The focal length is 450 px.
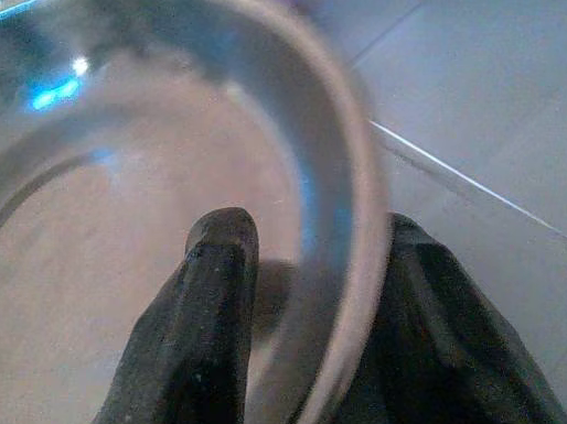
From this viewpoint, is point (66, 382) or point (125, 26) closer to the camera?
point (66, 382)

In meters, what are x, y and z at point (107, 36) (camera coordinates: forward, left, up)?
(0.145, 0.059, 0.059)

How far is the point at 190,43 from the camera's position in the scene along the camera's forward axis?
13.7 centimetres

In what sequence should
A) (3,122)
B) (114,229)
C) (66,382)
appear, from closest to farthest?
(66,382) → (114,229) → (3,122)

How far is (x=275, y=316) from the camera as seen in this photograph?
0.100 meters

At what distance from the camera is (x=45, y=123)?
15.7 cm

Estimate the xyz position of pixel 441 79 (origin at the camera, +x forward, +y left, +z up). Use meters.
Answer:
(0.141, -0.049, 0.042)

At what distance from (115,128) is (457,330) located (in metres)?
0.130

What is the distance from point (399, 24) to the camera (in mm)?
175

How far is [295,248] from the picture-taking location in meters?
0.107

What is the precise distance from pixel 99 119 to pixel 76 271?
5.8 cm

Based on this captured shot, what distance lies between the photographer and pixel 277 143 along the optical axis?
123mm

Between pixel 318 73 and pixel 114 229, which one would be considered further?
pixel 114 229

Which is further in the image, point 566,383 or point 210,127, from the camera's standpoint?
point 210,127

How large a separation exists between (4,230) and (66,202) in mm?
24

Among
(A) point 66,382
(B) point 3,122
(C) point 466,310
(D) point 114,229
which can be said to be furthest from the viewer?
(B) point 3,122

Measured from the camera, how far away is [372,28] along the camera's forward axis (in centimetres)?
18.0

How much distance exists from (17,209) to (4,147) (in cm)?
2.7

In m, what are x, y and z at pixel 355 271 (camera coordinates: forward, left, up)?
(0.075, -0.012, -0.010)

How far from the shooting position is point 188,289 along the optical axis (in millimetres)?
68

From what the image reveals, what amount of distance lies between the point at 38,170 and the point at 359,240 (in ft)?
0.416

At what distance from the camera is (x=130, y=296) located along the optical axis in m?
0.114

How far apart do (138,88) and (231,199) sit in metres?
0.061
